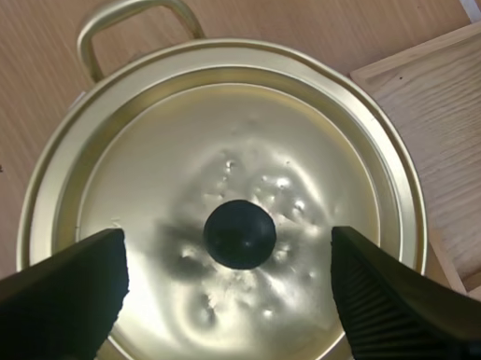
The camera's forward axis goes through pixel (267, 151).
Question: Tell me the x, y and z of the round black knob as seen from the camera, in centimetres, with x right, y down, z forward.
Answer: (-1.0, 3.1, 13.8)

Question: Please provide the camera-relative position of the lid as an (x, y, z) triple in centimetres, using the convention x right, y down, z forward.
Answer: (-1.1, -0.3, 16.3)

